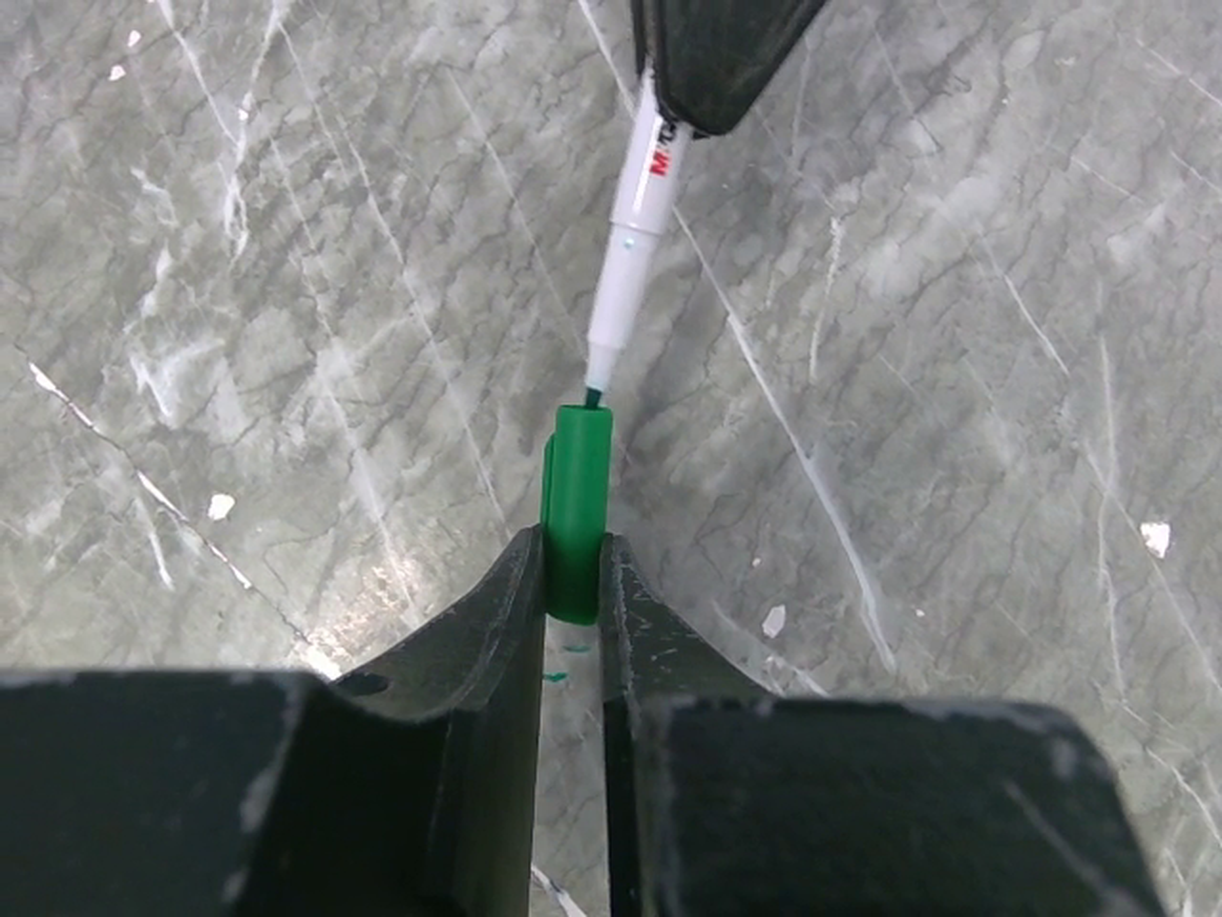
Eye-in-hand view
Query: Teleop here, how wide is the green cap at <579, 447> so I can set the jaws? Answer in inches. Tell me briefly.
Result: About 0.5 in.
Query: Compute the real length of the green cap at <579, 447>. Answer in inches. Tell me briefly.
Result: Roughly 1.6 in.
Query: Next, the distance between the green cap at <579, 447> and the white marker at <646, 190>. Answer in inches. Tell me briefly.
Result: Around 1.8 in.
